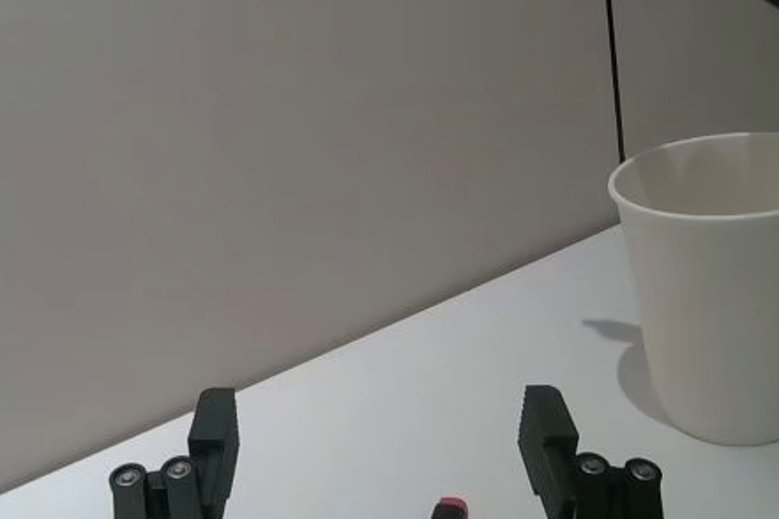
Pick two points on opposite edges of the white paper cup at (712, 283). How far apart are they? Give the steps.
True size ≈ 12.9 cm
Opposite edges: (677, 426), (749, 134)
Apparent size = √((749 - 677)² + (426 - 134)²) = 301 px
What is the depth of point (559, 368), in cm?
37.0
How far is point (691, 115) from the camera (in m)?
0.505
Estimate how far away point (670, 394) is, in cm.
30.0
